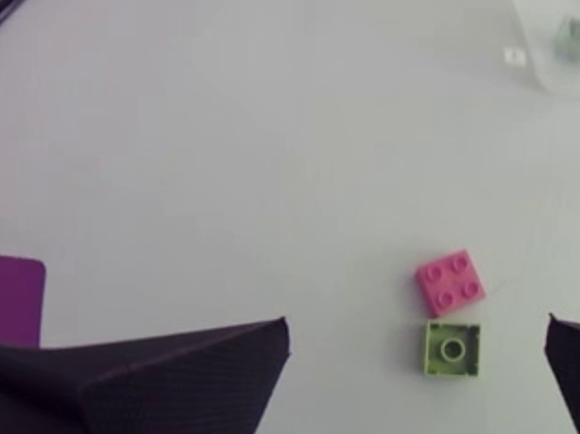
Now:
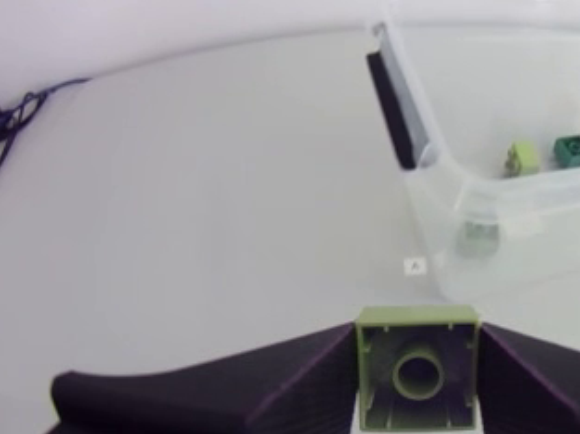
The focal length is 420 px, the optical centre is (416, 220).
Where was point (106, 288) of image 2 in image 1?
[174, 49]
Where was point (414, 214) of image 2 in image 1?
[514, 16]
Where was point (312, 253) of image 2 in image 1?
[412, 28]
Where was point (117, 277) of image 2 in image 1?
[189, 38]
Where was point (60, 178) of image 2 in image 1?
out of view
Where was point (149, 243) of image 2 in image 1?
[231, 9]
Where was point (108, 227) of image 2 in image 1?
out of view
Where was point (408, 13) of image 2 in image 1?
out of view
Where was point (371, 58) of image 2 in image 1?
out of view
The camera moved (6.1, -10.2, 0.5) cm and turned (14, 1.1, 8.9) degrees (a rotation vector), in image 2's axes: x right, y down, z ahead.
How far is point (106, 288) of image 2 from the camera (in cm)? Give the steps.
Same point in image 1: (174, 49)
Lens distortion: too large to triangulate
Depth by eye ~ 31.3 cm
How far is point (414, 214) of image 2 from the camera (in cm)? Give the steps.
Same point in image 1: (514, 16)
Lens distortion: too large to triangulate
Depth by eye ~ 37.4 cm
